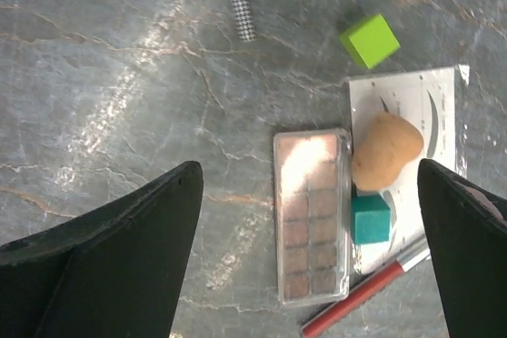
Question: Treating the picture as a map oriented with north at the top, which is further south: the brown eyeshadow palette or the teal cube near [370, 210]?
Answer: The teal cube.

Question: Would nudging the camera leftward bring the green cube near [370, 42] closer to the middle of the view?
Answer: No.

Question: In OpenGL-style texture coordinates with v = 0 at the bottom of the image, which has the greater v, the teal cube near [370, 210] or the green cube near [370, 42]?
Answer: The green cube.

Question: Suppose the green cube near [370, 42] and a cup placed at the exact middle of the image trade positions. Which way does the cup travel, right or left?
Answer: Right.

